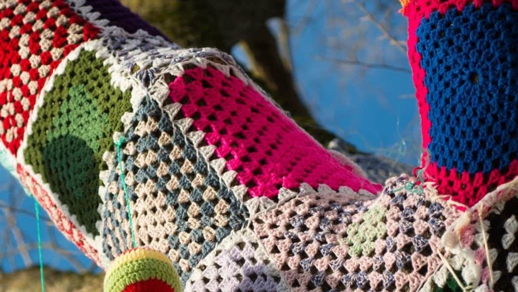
### Tell me the distance from the viewpoint to the pink crochet square at 259,136. In meters, please.
From the viewpoint of this photo, the pink crochet square at 259,136 is 1.41 meters away.

### Tell me the distance from the viewpoint to the red crochet square at 11,50. In meters, please.
From the viewpoint of this photo, the red crochet square at 11,50 is 1.48 meters away.

### Tell me the distance from the viewpoint to the purple crochet square at 106,4. In meters, please.
From the viewpoint of this photo, the purple crochet square at 106,4 is 1.53 meters away.

### Tell me the distance from the viewpoint to the spot at pixel 506,55. In meters, please.
From the viewpoint of this photo, the spot at pixel 506,55 is 1.26 meters away.

### Tell me the distance from the viewpoint to the spot at pixel 7,87. In meters, please.
From the viewpoint of this photo, the spot at pixel 7,87 is 1.49 meters away.

